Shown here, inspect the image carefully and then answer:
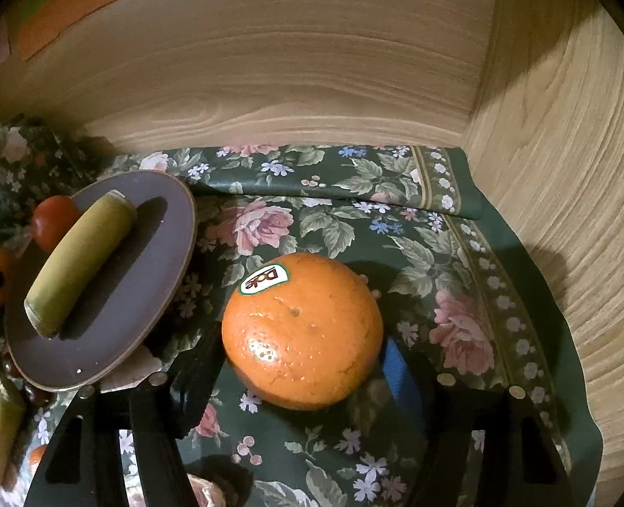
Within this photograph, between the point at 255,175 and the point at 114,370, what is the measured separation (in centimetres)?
17.6

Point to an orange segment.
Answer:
[210,497]

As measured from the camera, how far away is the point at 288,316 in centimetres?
8.5

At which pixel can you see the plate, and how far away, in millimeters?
(137, 312), 120 millimeters

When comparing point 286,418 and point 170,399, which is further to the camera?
point 286,418

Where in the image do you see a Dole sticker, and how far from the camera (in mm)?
(264,279), 96 mm

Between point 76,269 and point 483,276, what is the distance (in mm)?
275

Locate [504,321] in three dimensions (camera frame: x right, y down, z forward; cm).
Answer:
(13.1, 4.4, 13.9)

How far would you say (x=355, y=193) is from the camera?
194mm

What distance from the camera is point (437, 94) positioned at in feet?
0.637

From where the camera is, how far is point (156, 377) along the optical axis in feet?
0.220

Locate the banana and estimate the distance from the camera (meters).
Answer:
[78,261], 0.116 meters

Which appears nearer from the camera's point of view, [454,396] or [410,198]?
[454,396]

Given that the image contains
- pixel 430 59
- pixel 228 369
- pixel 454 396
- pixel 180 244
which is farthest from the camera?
pixel 430 59

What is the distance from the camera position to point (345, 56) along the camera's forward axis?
177 millimetres

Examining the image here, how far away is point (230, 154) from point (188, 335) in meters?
0.173

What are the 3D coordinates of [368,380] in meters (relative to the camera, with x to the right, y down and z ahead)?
(0.029, 0.062, 0.117)

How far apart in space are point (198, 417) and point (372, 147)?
244mm

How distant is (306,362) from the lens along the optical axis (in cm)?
7.9

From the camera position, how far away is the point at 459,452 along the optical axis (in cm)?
4.2

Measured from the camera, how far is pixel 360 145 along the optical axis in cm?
24.0
